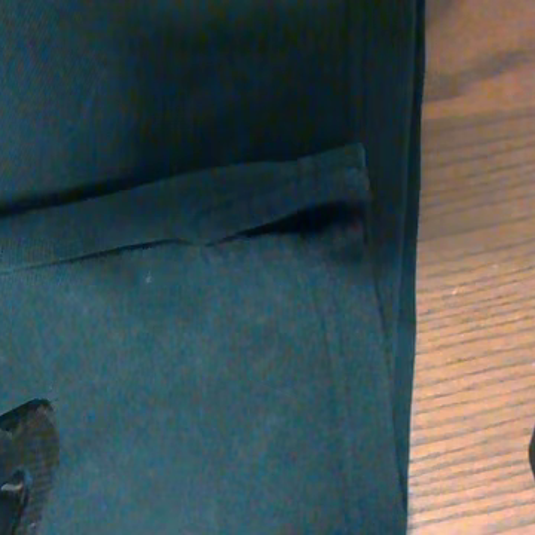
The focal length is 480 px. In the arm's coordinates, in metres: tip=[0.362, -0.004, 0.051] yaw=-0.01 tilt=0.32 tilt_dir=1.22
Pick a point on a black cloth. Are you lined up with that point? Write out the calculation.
Black cloth: pixel (11, 109)
Spot straight below the gripper: (272, 349)
Gap right in the picture ≈ -0.076 m
Gap up in the picture ≈ 0.073 m
Picture right, in the arm's axes = (cos(yaw), sin(yaw)) = (cos(-0.01), sin(-0.01)) = (1.000, -0.010)
Picture up, in the arm's axes = (-sin(yaw), cos(yaw)) = (0.010, 1.000)
Move = gap right × picture right + gap up × picture up = -0.076 × (1.000, -0.010) + 0.073 × (0.010, 1.000) = (-0.075, 0.074) m
Target = tip + move = (0.362, -0.004) + (-0.075, 0.074) = (0.287, 0.070) m
Distance to move = √((-0.075)² + 0.074²) = 0.105 m
Lined up (within 0.02 m)? 0.105 ≥ 0.02, so no
